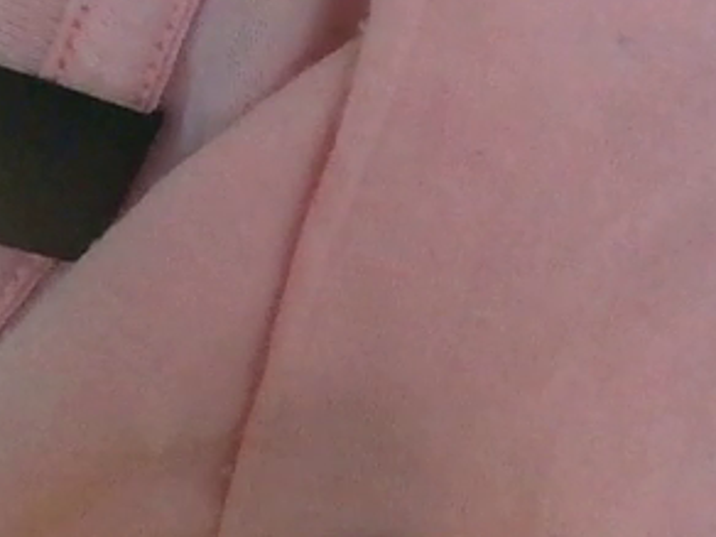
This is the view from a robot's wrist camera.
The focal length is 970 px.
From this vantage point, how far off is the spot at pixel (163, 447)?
Estimated at 3.8 in.
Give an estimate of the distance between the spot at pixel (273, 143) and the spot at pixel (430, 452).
About 1.5 in.
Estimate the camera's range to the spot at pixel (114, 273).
It's roughly 3.6 in from the lens.
